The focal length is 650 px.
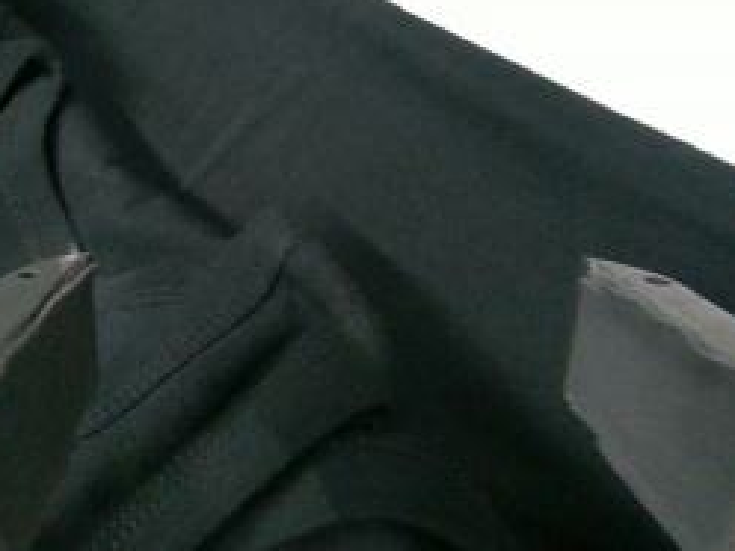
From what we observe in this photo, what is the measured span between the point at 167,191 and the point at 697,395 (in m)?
0.15

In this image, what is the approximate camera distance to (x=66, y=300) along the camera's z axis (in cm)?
8.0

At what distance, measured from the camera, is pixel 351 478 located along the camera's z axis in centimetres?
11.8

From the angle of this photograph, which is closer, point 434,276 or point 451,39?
point 434,276

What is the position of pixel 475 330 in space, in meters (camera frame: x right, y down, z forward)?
(0.023, 0.012, 0.148)

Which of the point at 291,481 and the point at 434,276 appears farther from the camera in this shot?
the point at 434,276

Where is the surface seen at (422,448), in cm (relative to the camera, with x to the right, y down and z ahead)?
(1.1, 3.6, 13.8)

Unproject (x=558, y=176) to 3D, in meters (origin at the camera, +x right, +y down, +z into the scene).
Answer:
(0.044, -0.023, 0.158)

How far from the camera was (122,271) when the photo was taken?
0.17m

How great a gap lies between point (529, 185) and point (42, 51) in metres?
0.18

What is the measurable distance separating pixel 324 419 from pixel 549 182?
76 millimetres

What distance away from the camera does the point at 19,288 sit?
0.259 feet

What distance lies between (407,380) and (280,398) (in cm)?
2.9

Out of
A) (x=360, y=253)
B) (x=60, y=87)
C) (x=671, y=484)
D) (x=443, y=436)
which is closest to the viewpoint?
(x=671, y=484)

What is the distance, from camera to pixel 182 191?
7.32 inches

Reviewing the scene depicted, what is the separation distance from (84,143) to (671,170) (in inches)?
6.68

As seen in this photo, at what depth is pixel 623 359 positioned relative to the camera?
0.09 metres

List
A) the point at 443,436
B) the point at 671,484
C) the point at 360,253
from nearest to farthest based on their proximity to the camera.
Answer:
the point at 671,484
the point at 443,436
the point at 360,253

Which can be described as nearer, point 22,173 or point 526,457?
point 526,457

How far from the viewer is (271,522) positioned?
0.384 feet

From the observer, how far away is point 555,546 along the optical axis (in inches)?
5.11

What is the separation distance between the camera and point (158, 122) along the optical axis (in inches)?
7.89

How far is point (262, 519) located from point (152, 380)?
0.04m
